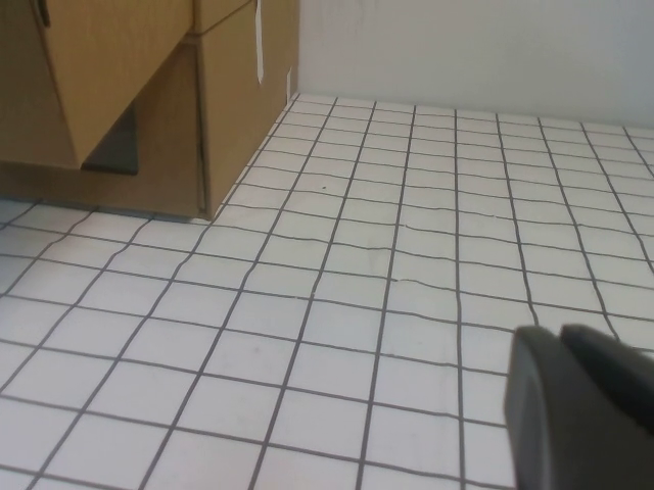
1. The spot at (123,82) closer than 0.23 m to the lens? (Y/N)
N
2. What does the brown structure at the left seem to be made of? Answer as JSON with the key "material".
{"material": "cardboard or wood"}
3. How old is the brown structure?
The photo doesn't show how old it is, so I can't tell.
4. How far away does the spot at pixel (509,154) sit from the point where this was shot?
0.635 m
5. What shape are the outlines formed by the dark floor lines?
Four-sided, like squares
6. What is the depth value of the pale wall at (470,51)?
0.715 m
